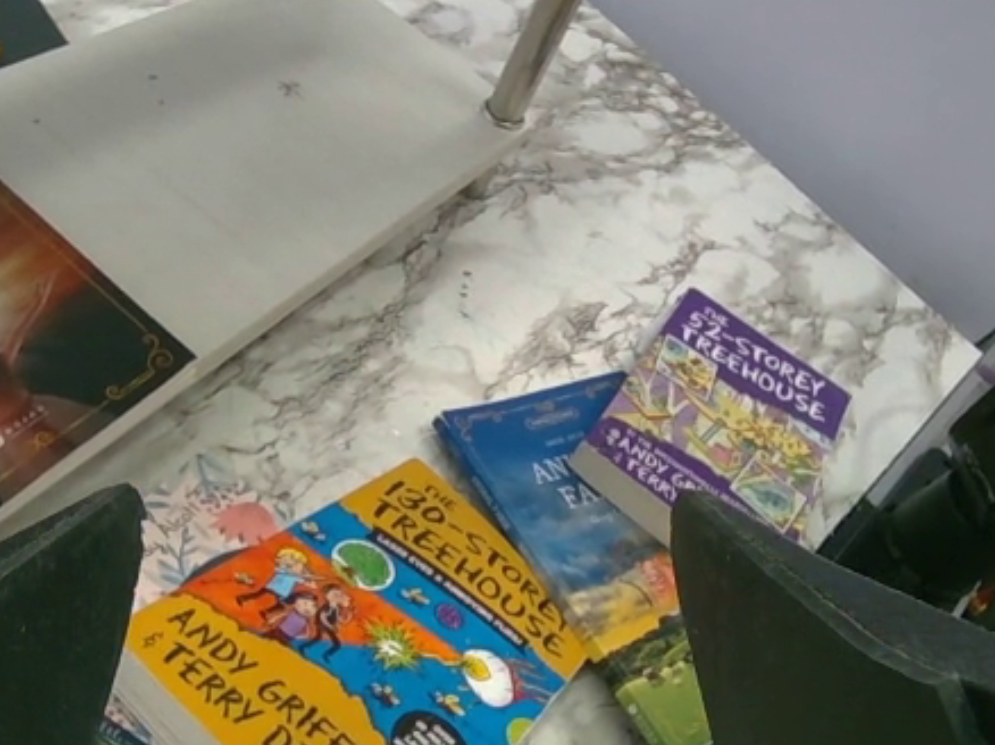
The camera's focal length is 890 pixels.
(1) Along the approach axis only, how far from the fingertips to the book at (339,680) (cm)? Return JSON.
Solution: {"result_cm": 4.9}
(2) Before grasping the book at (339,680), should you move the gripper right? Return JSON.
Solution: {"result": false}
